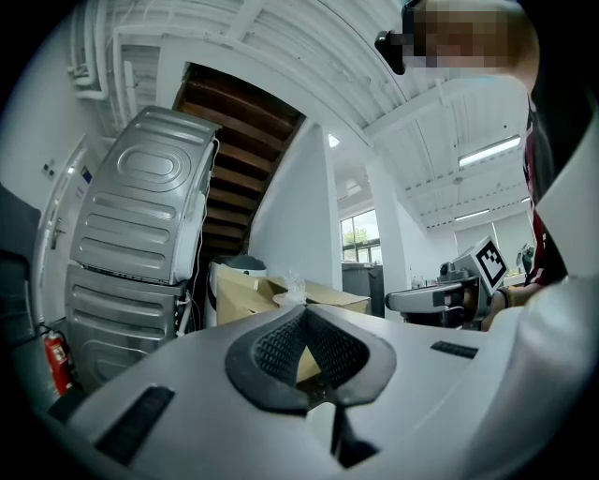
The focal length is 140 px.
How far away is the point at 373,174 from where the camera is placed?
1.631 meters

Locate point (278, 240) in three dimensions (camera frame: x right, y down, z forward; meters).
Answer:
(-0.233, 0.028, 1.480)

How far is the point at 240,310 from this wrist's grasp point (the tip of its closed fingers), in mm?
337

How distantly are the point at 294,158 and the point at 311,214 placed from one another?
898mm

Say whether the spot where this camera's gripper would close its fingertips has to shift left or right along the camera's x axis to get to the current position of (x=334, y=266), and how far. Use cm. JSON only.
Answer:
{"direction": "right", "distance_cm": 20.8}

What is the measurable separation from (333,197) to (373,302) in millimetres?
1126

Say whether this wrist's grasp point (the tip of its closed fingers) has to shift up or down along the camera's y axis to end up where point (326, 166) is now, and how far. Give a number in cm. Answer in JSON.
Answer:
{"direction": "up", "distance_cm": 64.2}

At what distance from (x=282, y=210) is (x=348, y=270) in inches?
36.71

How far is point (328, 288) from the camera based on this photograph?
78.1 centimetres

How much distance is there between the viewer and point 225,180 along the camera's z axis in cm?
144.8

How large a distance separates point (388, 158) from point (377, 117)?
74.2 cm

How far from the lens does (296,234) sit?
124.3cm

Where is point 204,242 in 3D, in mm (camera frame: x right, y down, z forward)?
(-1439, 69, 1888)

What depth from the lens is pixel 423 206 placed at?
3016 mm

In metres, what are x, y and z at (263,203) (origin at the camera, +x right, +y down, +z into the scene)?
(-0.566, -0.519, 2.096)

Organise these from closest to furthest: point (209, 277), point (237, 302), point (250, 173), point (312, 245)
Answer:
point (237, 302) < point (312, 245) < point (209, 277) < point (250, 173)

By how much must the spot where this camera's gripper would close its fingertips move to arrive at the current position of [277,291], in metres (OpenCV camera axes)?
(-0.141, 0.255, 0.672)

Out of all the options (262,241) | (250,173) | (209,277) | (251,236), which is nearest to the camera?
(209,277)

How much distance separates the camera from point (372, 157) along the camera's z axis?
5.216 ft

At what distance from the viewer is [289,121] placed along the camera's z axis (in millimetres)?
1272

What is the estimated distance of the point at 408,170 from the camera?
2.034m

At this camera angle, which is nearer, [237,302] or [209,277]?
[237,302]

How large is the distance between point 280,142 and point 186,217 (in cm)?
139.3

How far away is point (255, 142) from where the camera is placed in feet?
4.310

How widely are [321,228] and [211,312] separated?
44.83 inches

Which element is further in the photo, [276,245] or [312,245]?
[276,245]
